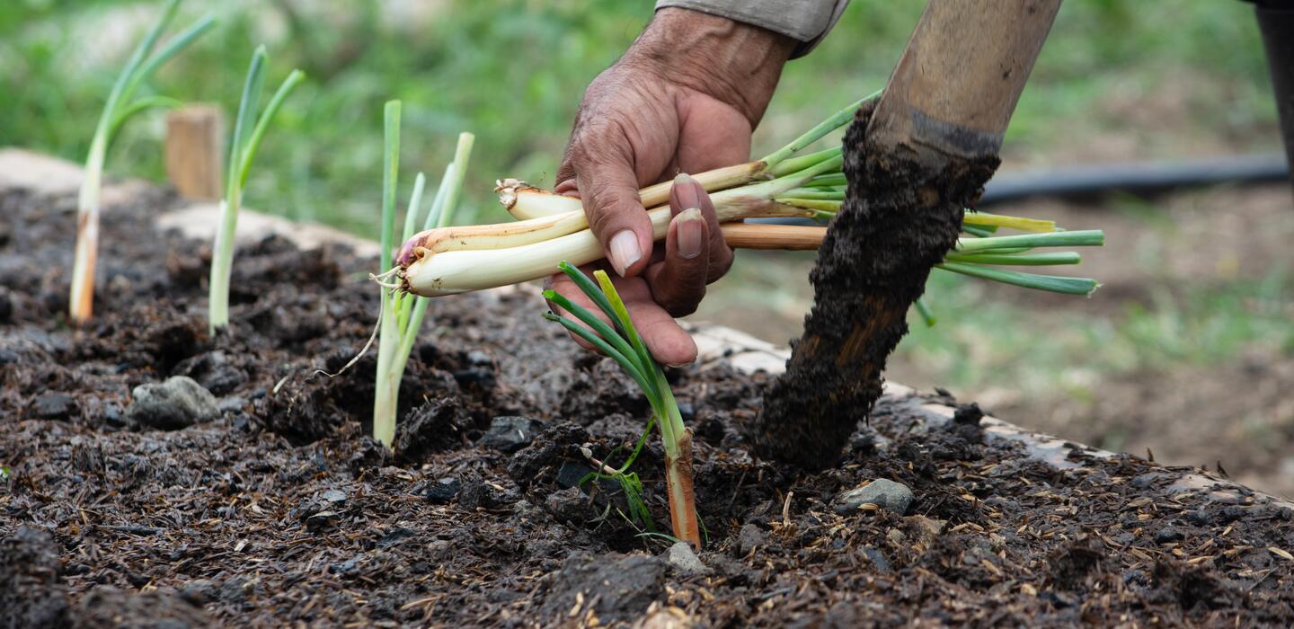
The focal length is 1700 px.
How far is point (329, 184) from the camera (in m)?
1.695
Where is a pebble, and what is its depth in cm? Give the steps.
Position in the image: (172, 404)
Opposite edges: (126, 409), (215, 403)
Size in pixels = √((215 - 126)² + (409 - 403)²) = 89 px
Physical size ≈ 4.5 cm
Depth = focal length · physical size / size in pixels = 1700 · 4.5 / 89 = 86.0 cm
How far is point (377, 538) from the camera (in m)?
0.735
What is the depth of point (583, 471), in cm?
77.9
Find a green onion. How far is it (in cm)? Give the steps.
Position in the image: (396, 300)
Opposite edges: (383, 443), (399, 101)
Size in pixels = √((399 - 383)² + (443 - 101)²) = 342 px
Physical size ≈ 16.6 cm
Depth = focal length · physical size / size in pixels = 1700 · 16.6 / 342 = 82.5 cm
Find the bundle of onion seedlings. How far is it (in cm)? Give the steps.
Position in the image: (735, 203)
Opposite edges: (404, 244), (1097, 234)
Size in pixels = √((1097 - 404)² + (244 - 234)²) = 693 px
Physical size ≈ 32.0 cm
Depth = focal length · physical size / size in pixels = 1700 · 32.0 / 693 = 78.5 cm
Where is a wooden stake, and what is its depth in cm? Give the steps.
Position in the image: (196, 152)
Opposite edges: (193, 105), (199, 199)
Size in pixels = √((199 - 193)² + (199 - 105)²) = 94 px
Physical size ≈ 7.7 cm
Depth = focal length · physical size / size in pixels = 1700 · 7.7 / 94 = 139.3 cm
